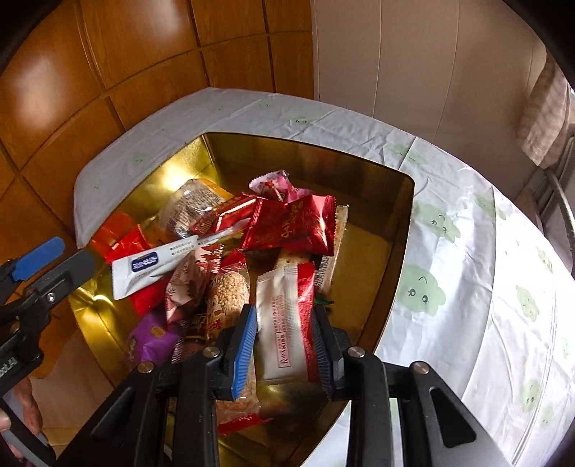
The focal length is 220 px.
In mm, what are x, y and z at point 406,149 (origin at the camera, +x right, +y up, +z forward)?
(196, 159, 281)

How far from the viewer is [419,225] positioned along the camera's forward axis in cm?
20.6

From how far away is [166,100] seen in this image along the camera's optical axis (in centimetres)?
58.7

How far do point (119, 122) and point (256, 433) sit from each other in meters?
0.86

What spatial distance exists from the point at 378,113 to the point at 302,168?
3.961 ft

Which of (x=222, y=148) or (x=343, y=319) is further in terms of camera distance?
(x=222, y=148)

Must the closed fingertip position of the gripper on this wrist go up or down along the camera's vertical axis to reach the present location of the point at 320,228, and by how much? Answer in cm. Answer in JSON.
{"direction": "up", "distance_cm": 5.4}

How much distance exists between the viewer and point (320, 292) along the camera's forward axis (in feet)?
0.54

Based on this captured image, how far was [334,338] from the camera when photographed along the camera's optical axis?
88 mm

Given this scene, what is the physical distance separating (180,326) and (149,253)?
0.257 feet

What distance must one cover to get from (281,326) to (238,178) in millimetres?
201

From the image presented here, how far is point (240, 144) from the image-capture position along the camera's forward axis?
25.8 cm

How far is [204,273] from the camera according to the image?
0.490 feet

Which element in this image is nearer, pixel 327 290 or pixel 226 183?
pixel 327 290

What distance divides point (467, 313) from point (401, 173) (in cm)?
15.1

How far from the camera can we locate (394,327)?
15.7 centimetres

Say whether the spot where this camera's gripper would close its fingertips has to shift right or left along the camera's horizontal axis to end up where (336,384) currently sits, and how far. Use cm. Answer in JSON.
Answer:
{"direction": "right", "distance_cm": 1.8}

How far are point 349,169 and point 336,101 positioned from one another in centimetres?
132.8

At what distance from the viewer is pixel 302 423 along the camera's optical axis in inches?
4.90

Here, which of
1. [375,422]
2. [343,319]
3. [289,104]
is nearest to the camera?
[375,422]

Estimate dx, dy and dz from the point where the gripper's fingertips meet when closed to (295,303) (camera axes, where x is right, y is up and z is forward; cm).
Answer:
(0.8, 0.0, 2.2)

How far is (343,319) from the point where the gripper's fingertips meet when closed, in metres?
0.06

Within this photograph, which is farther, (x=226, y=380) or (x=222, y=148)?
(x=222, y=148)

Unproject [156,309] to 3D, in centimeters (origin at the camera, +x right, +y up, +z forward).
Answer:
(-11.2, -5.2, 16.8)

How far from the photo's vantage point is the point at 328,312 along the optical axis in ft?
0.56

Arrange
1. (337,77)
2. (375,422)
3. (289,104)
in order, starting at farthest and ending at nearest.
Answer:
(337,77) > (289,104) > (375,422)

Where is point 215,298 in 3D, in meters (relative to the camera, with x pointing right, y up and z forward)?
(-0.044, -0.031, 0.136)
